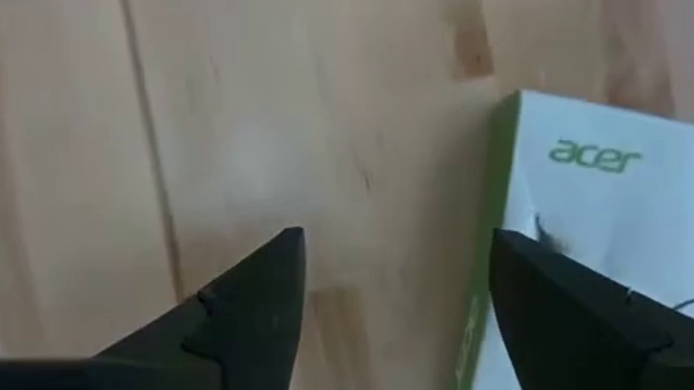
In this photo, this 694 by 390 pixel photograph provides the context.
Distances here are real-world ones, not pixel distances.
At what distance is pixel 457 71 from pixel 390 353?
0.071 metres

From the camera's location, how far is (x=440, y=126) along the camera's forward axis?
12.5 cm

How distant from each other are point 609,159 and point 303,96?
7.2 cm

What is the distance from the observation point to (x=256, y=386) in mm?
72

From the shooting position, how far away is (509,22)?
12.5cm

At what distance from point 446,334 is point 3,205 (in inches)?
4.39

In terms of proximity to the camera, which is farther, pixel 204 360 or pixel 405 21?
pixel 405 21

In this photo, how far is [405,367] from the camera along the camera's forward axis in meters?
0.127

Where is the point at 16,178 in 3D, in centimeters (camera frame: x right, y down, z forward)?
(-8.0, -0.4, 12.4)

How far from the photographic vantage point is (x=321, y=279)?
0.126 m

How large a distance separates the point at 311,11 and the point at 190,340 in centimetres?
8.8

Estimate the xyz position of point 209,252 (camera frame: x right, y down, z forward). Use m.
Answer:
(-0.033, 0.014, 0.125)

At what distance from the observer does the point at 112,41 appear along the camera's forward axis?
0.123 meters

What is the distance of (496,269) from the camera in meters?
0.104

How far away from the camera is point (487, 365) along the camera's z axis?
112 mm

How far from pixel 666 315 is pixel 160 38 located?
0.118 metres

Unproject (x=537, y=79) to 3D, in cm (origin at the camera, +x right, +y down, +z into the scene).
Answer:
(4.8, -2.9, 12.5)

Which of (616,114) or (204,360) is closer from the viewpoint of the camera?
(204,360)

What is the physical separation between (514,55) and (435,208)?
4.3 cm

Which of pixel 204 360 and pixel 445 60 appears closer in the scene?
pixel 204 360

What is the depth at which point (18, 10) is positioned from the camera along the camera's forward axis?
123mm
